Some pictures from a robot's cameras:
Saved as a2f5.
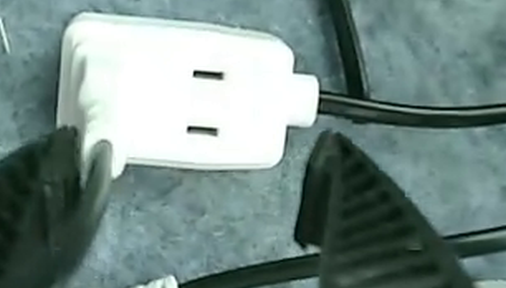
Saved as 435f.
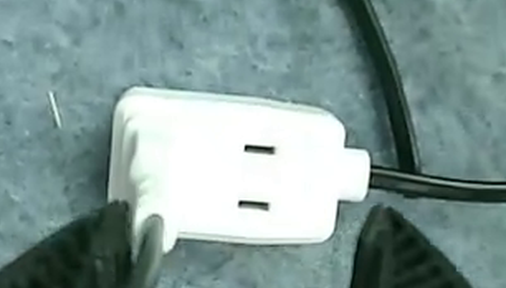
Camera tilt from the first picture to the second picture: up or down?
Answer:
up
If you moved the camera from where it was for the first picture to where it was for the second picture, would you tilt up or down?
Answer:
up
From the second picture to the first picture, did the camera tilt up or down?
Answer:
down
